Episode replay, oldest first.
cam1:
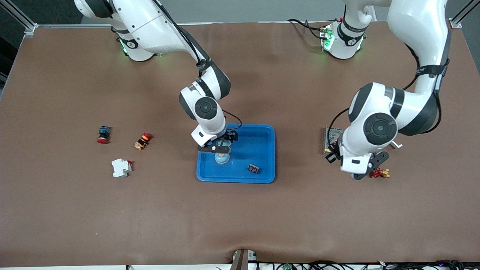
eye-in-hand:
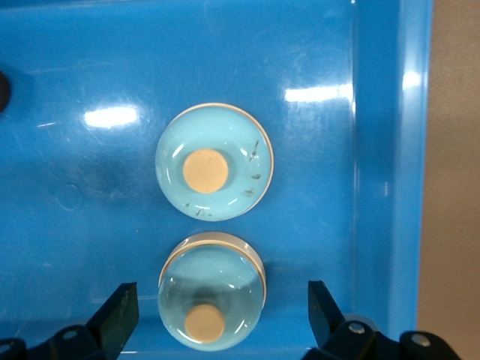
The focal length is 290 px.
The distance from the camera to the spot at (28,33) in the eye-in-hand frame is 16.2 centimeters.
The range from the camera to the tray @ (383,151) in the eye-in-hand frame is 14.6 centimeters.
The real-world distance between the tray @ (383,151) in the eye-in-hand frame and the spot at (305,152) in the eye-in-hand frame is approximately 4.1 centimeters.
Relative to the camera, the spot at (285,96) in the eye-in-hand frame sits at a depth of 16.3 centimeters.
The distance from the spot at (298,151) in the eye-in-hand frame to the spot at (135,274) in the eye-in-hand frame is 12.8 centimeters.
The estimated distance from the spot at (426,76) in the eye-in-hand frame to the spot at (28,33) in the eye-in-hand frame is 20.9 centimeters.
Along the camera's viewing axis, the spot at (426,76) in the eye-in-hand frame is 13.1 centimeters out.
